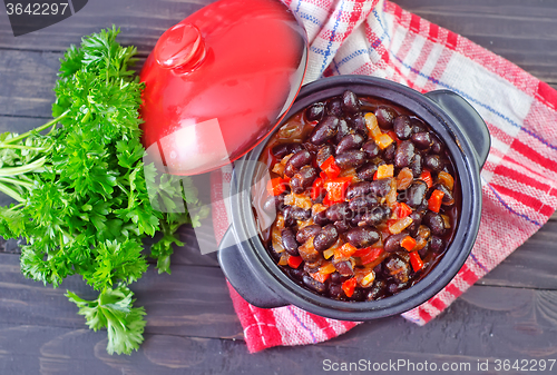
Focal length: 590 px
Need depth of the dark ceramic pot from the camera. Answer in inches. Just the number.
11.4

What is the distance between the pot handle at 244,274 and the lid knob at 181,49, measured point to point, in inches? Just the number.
4.6

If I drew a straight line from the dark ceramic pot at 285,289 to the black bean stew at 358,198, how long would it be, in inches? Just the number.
2.3

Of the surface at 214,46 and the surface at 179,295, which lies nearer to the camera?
surface at 214,46

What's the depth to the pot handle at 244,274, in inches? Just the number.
12.0

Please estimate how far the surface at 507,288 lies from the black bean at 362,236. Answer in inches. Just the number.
5.3

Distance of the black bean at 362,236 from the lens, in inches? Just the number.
11.0

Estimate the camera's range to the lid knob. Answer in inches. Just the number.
10.6

